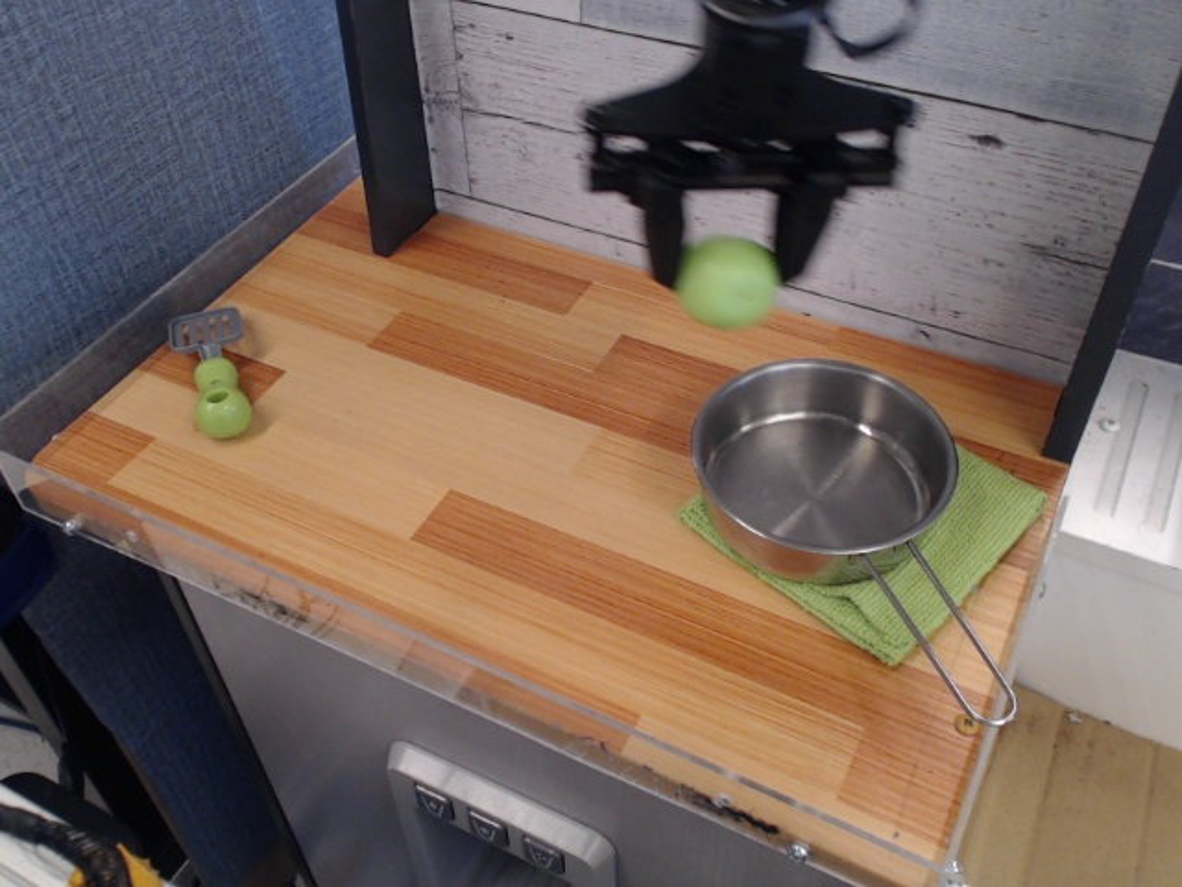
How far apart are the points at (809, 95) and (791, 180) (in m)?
0.028
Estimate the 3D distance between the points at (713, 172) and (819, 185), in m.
0.035
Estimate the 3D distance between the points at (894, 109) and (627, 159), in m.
0.087
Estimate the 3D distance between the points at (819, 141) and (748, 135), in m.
0.029
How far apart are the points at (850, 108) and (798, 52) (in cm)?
4.0
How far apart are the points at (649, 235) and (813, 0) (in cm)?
9.6
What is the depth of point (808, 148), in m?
0.372
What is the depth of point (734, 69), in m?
0.330
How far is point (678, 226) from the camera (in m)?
0.377
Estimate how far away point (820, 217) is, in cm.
37.4
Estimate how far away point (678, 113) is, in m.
0.357
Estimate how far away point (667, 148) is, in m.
0.363
